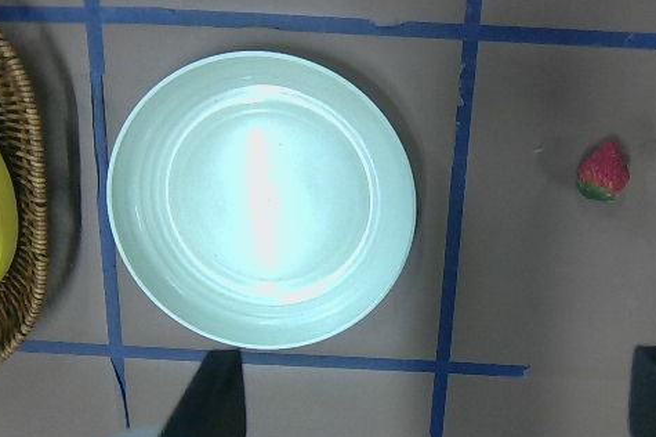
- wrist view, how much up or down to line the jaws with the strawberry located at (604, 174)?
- 0.7cm up.
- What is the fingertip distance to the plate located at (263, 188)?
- 28.8cm.
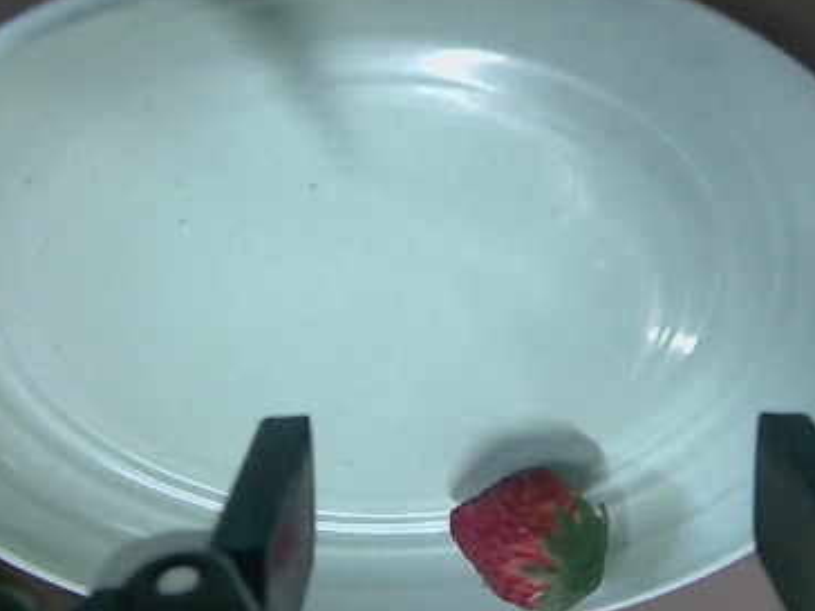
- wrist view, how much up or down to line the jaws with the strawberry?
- 5.0cm down.
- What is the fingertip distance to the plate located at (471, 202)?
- 4.7cm.
